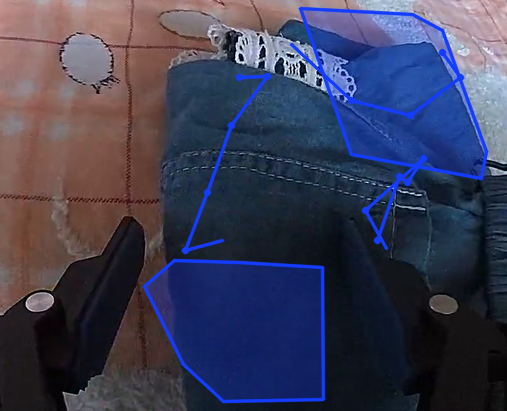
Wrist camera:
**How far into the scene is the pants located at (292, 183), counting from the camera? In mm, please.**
123

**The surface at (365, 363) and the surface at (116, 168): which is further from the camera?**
surface at (116, 168)

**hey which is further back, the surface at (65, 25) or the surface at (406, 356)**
surface at (65, 25)

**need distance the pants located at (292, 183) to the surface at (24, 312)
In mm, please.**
85

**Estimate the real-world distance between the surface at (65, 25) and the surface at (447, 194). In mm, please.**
185

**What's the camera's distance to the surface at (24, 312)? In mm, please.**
71

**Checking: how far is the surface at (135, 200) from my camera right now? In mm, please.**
141

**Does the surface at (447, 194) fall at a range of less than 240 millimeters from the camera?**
yes

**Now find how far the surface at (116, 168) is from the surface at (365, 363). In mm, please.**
109

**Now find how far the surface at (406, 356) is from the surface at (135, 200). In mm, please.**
106

